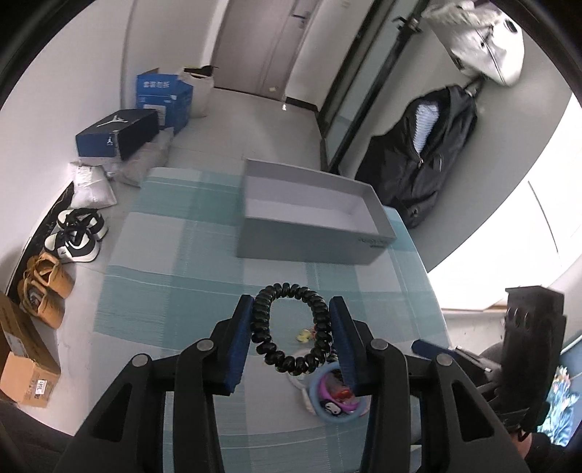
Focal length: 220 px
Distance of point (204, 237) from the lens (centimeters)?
23.6 cm

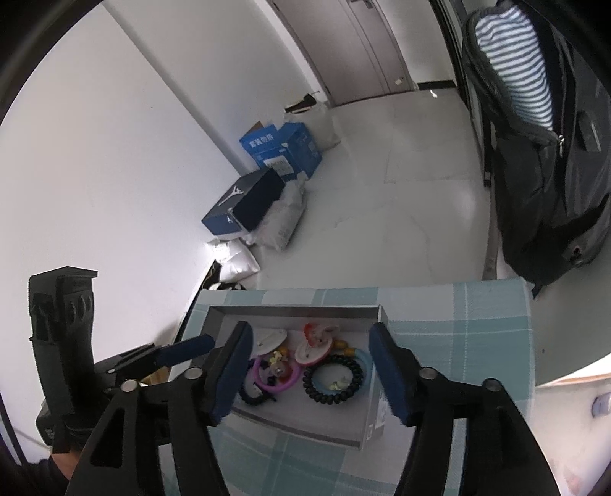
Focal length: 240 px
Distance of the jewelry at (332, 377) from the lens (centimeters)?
19.1 cm

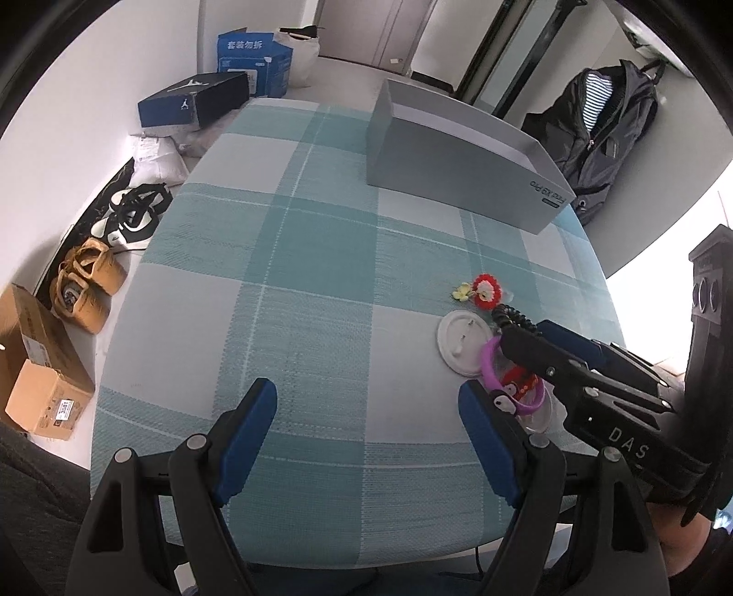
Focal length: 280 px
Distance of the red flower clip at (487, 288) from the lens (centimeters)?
17.0 cm

